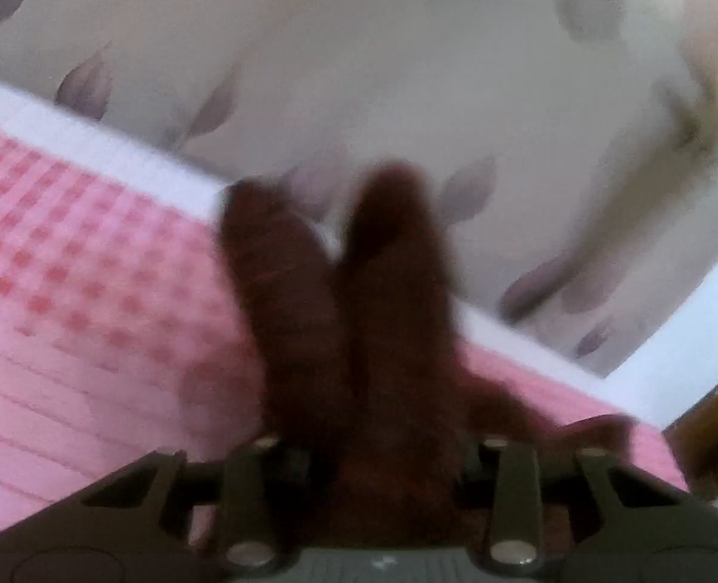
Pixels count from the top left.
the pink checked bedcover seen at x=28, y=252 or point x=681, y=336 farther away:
Point x=681, y=336
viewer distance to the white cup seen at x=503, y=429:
No white cup in this image
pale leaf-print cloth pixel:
x=328, y=36
